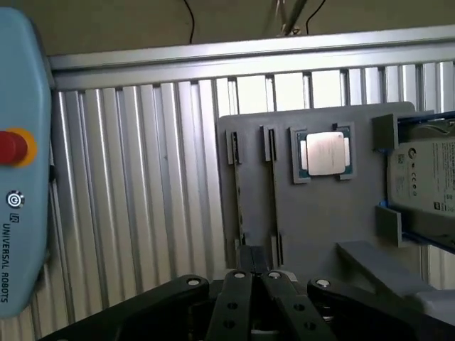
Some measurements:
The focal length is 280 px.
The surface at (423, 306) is 136 mm above the table.
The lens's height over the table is 300 mm.
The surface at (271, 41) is 0 mm above the table.
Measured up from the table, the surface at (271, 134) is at 34 mm.
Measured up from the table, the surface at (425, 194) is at 62 mm.
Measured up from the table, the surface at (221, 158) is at 0 mm.
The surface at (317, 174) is 16 mm above the table.
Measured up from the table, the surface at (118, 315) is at 220 mm.
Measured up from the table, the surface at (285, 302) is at 216 mm.
